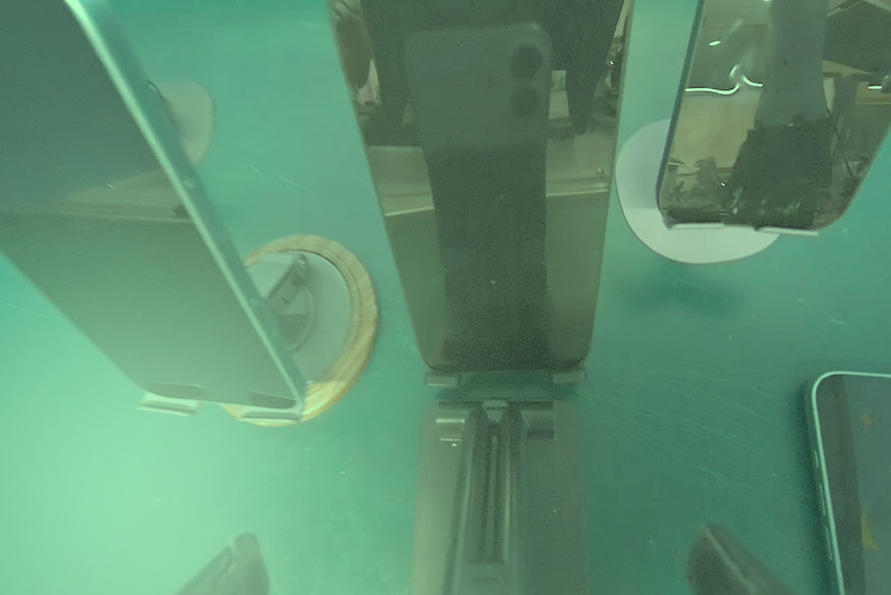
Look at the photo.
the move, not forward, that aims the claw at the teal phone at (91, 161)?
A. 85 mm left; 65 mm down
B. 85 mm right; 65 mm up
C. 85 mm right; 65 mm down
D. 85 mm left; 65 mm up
D. 85 mm left; 65 mm up
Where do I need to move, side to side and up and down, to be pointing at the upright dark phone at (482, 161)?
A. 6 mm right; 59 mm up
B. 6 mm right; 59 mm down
A. 6 mm right; 59 mm up
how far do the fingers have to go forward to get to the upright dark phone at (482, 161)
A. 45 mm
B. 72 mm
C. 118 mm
B. 72 mm
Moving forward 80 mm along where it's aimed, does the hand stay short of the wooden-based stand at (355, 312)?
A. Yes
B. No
A. Yes
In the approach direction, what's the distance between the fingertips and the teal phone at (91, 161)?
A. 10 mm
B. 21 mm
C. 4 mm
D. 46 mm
D. 46 mm
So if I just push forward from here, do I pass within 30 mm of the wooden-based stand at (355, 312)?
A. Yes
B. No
B. No
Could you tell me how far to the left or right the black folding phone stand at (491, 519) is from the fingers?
9 mm right.
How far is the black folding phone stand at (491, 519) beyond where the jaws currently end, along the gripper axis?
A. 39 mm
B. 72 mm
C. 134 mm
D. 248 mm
A. 39 mm
